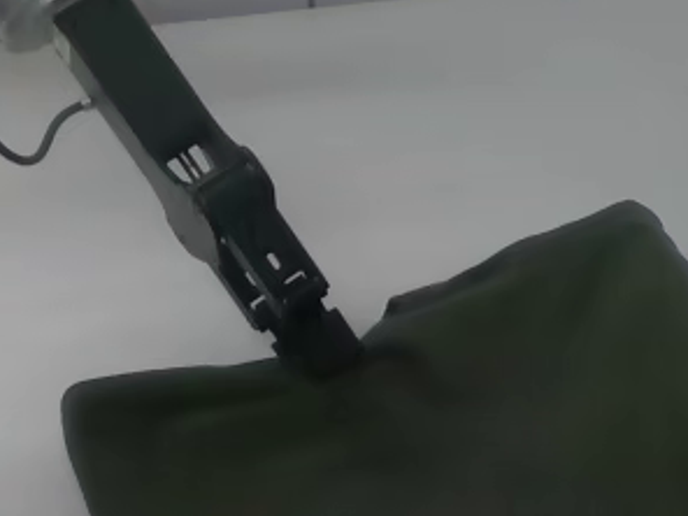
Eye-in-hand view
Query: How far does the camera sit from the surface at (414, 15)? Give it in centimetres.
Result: The depth is 87.5 cm.
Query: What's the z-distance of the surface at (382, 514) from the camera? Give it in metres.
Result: Close to 0.467 m.
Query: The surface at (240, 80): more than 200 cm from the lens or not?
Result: No.
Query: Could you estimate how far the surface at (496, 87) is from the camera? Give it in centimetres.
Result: I'd say 77.4 cm.
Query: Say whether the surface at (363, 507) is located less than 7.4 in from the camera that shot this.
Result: No.
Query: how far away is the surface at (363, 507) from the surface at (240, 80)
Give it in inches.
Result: About 14.8 in, straight-line.
